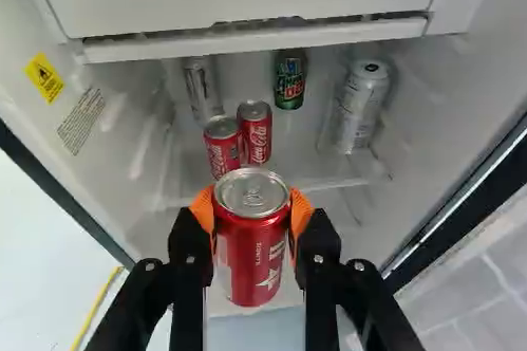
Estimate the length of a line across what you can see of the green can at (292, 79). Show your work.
Actual span ≈ 6.5 cm
Endpoints: (274, 79), (305, 80)
Span in the image = √((305 - 274)² + (80 - 79)²) = 31 px
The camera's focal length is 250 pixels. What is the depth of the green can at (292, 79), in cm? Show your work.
Distance = focal length × actual span / span in the image = 250 × 6.5 / 31 = 52.4 cm
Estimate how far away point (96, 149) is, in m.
0.266
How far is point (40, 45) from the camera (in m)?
0.198
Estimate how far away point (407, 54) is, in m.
0.342
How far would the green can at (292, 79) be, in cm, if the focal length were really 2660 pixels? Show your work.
Distance = focal length × actual span / span in the image = 2660 × 6.5 / 31 = 557.7 cm
